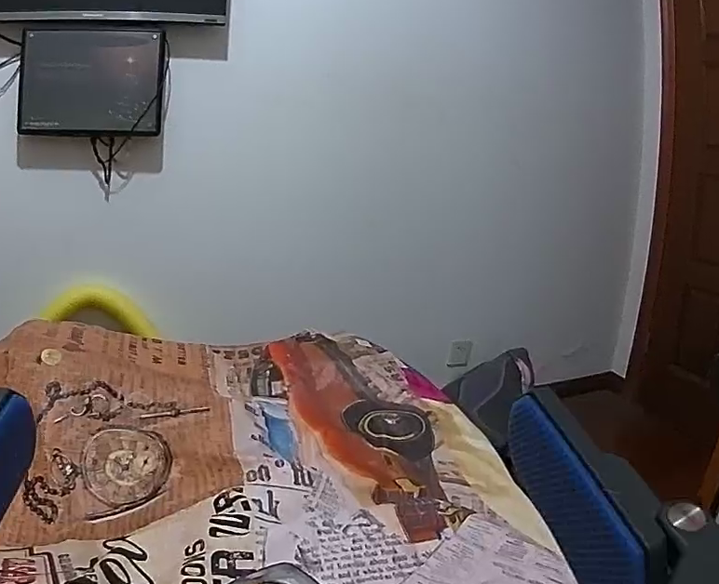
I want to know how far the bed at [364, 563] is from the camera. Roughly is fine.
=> 0.5 metres
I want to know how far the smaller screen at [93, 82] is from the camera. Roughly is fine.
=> 1.3 metres
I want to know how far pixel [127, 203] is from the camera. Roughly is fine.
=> 1.5 metres
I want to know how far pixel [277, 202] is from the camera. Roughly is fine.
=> 1.6 metres
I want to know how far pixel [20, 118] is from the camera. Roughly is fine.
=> 1.2 metres
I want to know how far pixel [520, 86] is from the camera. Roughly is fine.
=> 1.8 metres
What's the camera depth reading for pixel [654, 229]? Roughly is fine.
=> 2.1 metres
